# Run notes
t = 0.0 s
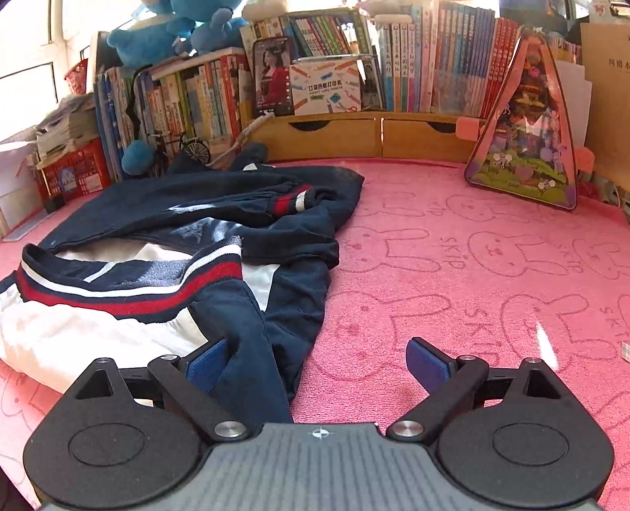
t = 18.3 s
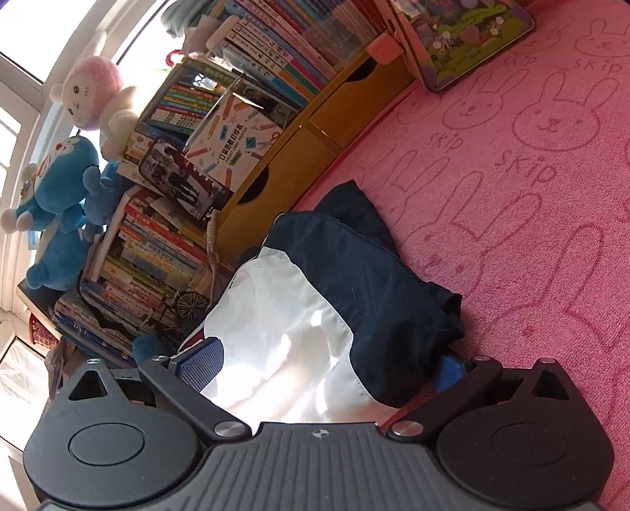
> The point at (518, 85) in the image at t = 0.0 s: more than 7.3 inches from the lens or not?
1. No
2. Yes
2
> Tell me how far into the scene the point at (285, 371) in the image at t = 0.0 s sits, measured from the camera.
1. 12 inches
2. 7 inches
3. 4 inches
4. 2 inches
2
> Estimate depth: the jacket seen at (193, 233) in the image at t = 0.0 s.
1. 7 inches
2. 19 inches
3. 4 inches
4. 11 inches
4
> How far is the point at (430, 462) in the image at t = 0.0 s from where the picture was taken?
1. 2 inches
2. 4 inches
1
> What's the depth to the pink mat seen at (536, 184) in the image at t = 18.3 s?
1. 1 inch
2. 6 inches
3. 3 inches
2
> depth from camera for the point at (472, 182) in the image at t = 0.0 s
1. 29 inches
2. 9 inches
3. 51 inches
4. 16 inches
4
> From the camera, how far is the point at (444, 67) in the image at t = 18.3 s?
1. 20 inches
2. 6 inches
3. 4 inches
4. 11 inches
4
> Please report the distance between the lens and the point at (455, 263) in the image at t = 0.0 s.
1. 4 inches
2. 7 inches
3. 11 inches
3
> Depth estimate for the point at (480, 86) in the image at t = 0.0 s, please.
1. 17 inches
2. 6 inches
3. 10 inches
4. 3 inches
1
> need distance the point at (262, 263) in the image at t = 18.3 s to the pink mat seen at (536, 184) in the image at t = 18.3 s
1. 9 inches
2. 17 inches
1
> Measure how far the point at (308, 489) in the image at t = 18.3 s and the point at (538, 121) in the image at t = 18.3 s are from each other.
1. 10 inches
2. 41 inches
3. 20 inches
1
